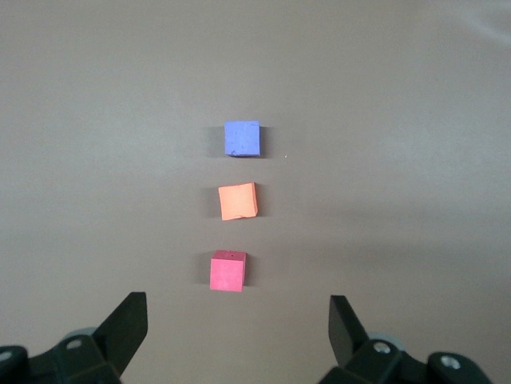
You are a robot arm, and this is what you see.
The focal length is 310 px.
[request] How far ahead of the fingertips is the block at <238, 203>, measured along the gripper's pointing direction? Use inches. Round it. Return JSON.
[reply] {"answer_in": 16}
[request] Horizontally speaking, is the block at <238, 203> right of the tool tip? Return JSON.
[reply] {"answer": false}
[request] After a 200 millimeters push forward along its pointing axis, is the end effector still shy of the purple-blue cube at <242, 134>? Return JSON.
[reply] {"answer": true}
